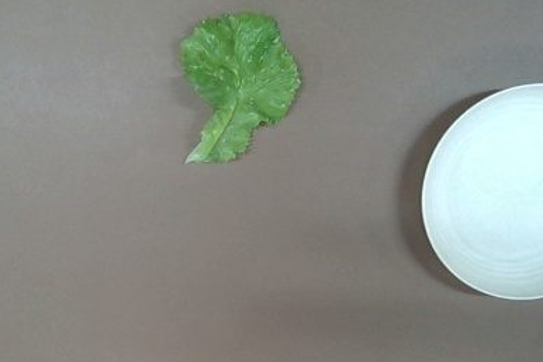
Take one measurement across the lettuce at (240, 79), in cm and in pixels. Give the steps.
Physical size ≈ 14.0 cm
Opposite edges: (237, 14), (245, 149)
Size in the image = √((245 − 237)² + (149 − 14)²) = 135 px
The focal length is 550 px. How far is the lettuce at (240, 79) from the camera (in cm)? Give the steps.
Distance = focal length × physical size ÷ size in the image = 550 × 14.0 ÷ 135 = 57.0 cm
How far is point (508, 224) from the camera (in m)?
0.588
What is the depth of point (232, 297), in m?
0.623
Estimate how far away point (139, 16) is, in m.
0.577
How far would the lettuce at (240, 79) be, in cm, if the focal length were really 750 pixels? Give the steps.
Distance = focal length × physical size ÷ size in the image = 750 × 14.0 ÷ 135 = 77.8 cm
